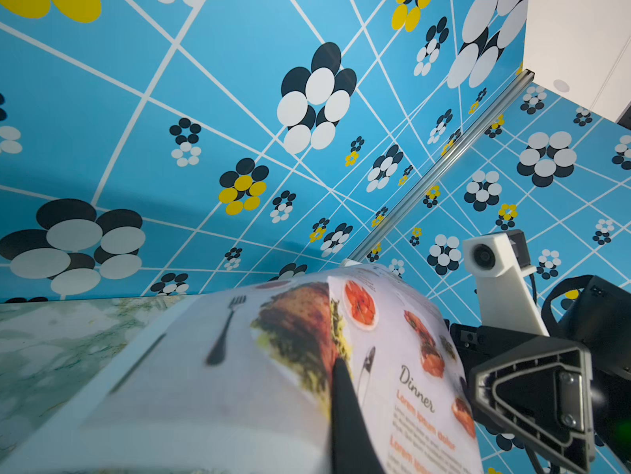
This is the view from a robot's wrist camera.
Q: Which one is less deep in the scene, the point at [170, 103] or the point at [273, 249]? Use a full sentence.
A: Of the point at [170, 103] and the point at [273, 249], the lower depth value goes to the point at [170, 103].
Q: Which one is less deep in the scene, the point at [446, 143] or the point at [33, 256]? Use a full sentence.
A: Of the point at [446, 143] and the point at [33, 256], the lower depth value goes to the point at [33, 256].
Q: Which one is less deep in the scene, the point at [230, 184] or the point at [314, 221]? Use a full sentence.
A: Of the point at [230, 184] and the point at [314, 221], the lower depth value goes to the point at [230, 184].
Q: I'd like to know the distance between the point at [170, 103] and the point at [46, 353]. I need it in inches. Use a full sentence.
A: The real-world distance between the point at [170, 103] and the point at [46, 353] is approximately 14.0 inches.
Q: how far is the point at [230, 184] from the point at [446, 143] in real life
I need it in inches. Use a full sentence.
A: Taking depth into account, the point at [446, 143] and the point at [230, 184] are 25.5 inches apart.
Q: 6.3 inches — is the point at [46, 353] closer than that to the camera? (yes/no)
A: no
